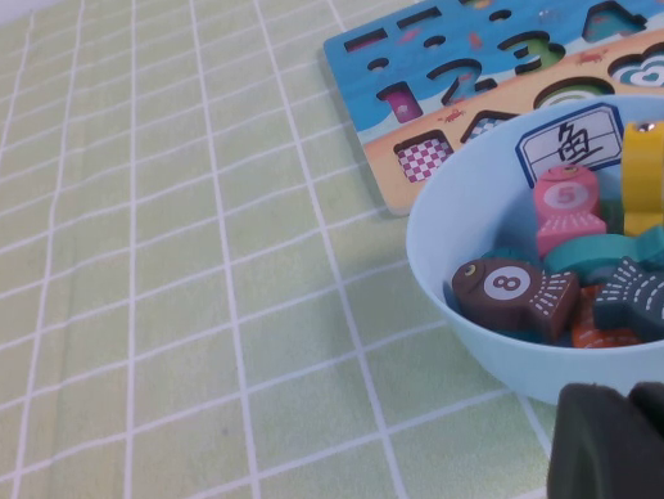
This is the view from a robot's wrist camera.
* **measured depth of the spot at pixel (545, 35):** 473 mm
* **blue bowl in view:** true
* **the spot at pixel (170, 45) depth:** 650 mm
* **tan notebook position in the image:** no tan notebook in view
